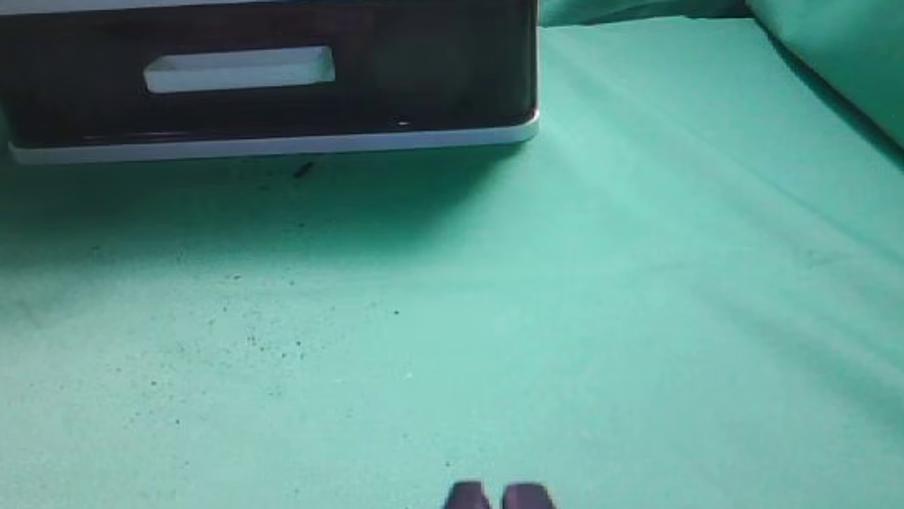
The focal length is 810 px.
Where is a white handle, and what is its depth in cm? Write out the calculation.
Position in the image: (289, 65)
Opposite edges: (144, 75), (333, 64)
Span in pixels = √((333 − 144)² + (75 − 64)²) = 189 px
Physical span ≈ 10.0 cm
Distance from the camera = focal length × physical span ÷ span in pixels = 810 × 10.0 ÷ 189 = 42.9 cm
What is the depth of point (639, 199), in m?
0.428
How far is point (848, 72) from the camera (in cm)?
49.1
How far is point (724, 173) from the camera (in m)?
0.442
